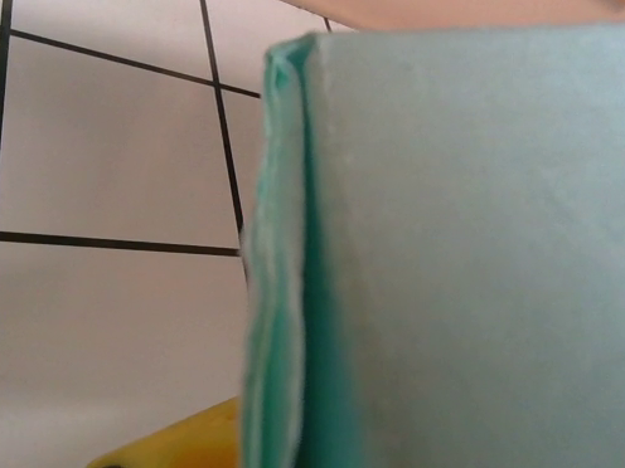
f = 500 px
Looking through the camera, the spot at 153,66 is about 24.4 cm away.
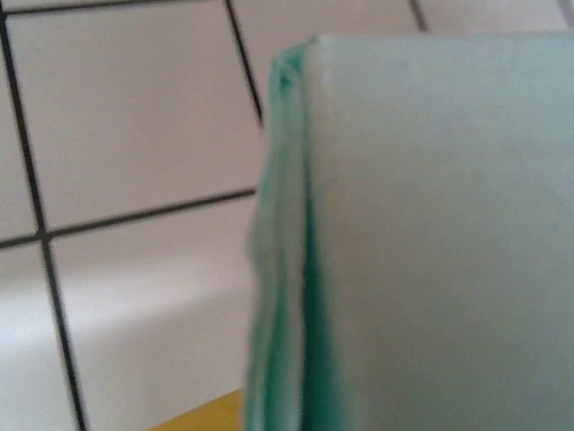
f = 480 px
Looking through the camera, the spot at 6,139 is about 19.4 cm away.
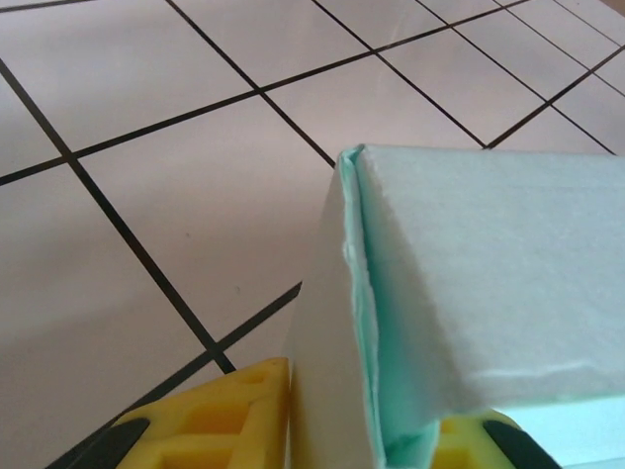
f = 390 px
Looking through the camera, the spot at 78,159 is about 15.9 cm away.
